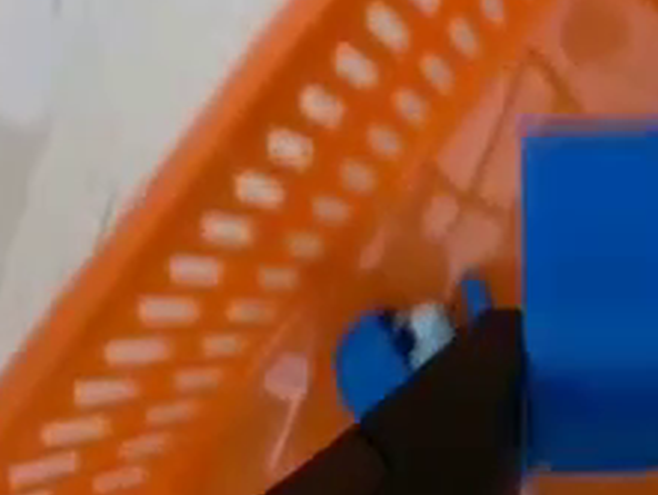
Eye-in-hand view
How much is the distance from the small blue stapler near (x=608, y=293) to point (x=4, y=234)?
1. 0.132 m
2. 0.012 m
3. 0.027 m
4. 0.060 m

1

How far into the scene is the small blue stapler near (x=608, y=293), counting from the camera?
1. 0.045 m
2. 0.090 m
3. 0.023 m
4. 0.179 m

2

How long would a straight line from point (x=323, y=120) to point (x=293, y=451) be?
1. 0.120 m
2. 0.217 m
3. 0.066 m

3

Find which of point (x=367, y=174) and point (x=227, y=105) lies farther from the camera.
1. point (x=227, y=105)
2. point (x=367, y=174)

2

